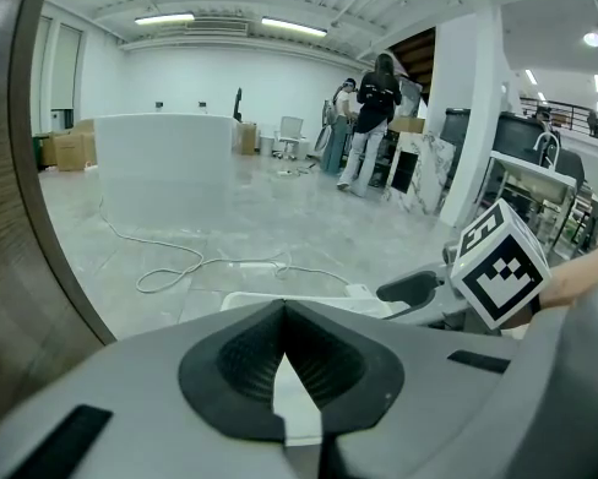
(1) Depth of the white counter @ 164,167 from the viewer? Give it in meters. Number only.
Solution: 0.681
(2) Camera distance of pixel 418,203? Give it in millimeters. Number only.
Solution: 1788
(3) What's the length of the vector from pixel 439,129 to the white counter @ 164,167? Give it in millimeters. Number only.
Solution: 3185
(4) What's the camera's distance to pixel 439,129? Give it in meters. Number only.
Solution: 2.031
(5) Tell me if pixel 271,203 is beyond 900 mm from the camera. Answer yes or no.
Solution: yes
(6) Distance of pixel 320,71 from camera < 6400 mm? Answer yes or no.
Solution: yes
